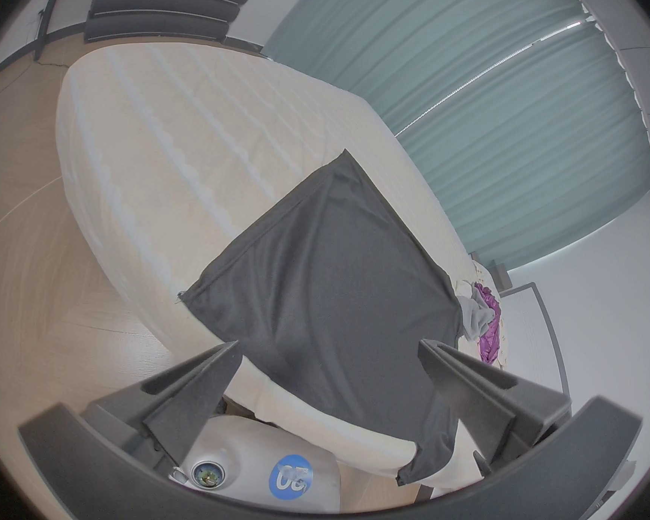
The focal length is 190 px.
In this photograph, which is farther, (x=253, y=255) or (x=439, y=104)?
(x=439, y=104)

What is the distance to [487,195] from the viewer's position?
50.54 inches

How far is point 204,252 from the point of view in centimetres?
16.2

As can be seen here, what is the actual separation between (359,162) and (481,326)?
27.53 inches

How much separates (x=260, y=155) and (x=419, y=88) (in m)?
1.63

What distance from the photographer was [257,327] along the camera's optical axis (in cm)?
16.5

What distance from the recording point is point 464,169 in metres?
1.27

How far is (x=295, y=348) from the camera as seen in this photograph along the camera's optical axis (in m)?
0.18

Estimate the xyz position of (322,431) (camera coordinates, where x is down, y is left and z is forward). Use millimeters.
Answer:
(201, 4, 185)

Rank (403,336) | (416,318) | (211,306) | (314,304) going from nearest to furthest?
(211,306)
(314,304)
(403,336)
(416,318)

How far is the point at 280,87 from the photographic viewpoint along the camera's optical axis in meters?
0.36

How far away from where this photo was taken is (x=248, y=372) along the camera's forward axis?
15.9 cm

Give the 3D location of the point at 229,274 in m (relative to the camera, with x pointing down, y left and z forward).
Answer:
(0.014, 0.086, 0.166)

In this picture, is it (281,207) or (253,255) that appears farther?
(281,207)

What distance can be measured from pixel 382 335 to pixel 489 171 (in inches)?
68.63

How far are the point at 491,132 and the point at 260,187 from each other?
1788 millimetres

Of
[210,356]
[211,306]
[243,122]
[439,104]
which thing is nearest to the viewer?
[210,356]

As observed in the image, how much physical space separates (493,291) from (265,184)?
1.62m

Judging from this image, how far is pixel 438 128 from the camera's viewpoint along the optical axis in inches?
46.59

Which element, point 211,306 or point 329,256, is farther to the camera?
point 329,256

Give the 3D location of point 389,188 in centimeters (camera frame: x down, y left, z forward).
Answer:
(-21.6, -19.6, 54.8)

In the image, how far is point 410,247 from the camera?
17.89 inches

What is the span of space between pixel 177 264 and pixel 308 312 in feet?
0.44
